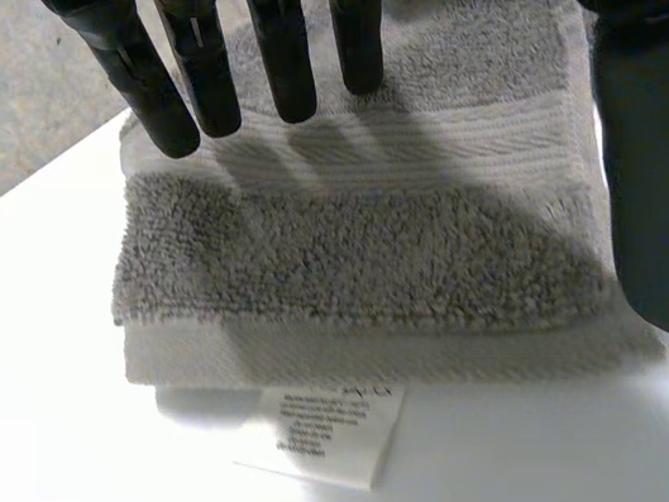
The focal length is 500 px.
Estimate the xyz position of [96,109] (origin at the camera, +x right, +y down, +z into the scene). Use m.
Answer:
(-0.289, -0.173, 0.614)

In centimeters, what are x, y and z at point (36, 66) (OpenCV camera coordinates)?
(-33.7, -20.9, 57.3)

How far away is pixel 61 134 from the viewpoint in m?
0.609

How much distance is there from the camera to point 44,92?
0.587 metres

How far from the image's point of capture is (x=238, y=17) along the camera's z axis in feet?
2.097

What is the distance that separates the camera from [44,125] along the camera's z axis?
59.9 cm

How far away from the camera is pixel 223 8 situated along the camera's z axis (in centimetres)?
62.6

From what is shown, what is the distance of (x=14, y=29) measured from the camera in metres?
0.553

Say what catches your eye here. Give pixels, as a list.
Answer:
- small white label [328,433]

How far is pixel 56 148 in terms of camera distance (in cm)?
61.3

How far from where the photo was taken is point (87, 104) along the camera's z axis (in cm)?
60.9

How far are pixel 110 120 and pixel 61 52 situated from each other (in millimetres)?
88
